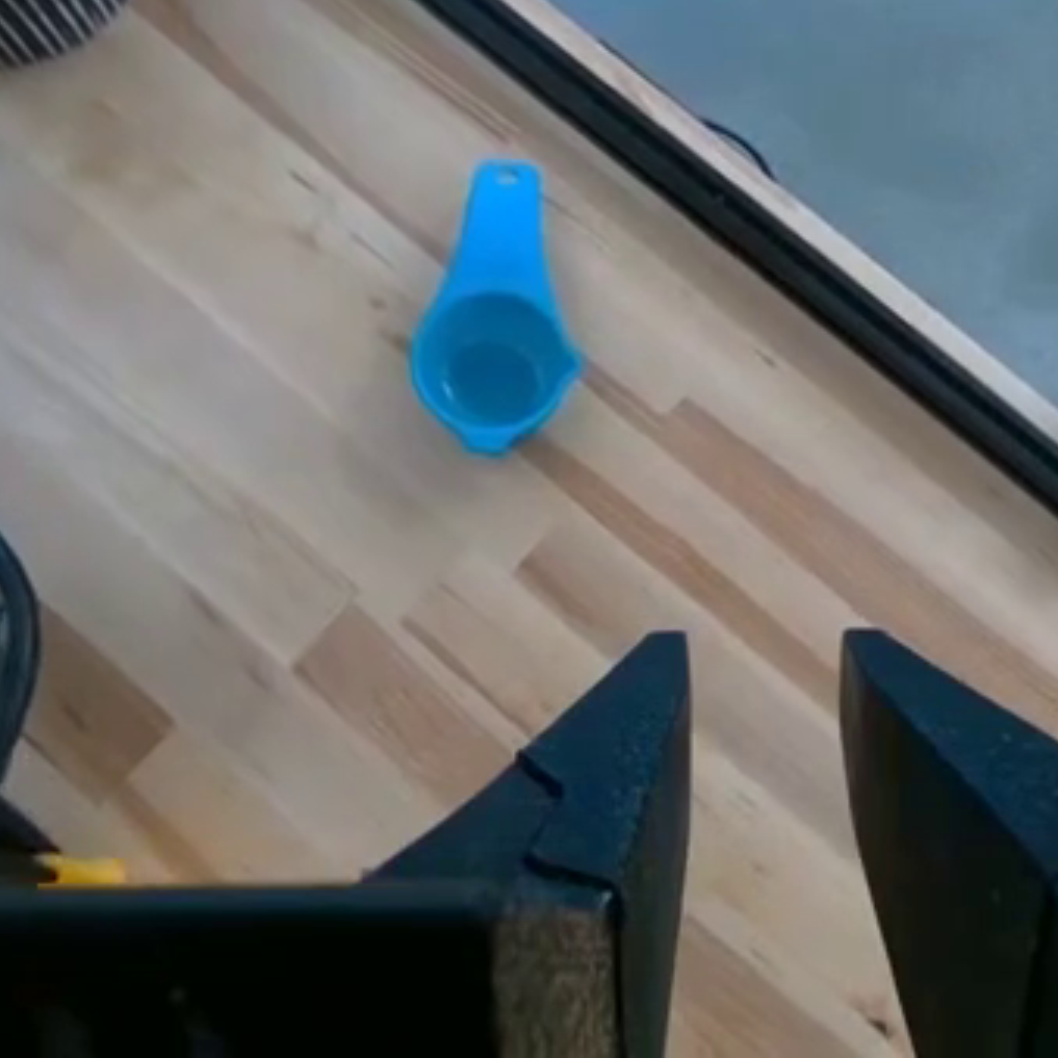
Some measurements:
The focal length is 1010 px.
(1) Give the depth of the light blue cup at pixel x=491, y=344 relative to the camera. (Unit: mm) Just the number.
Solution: 440
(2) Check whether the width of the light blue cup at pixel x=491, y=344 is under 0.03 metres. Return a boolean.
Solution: False
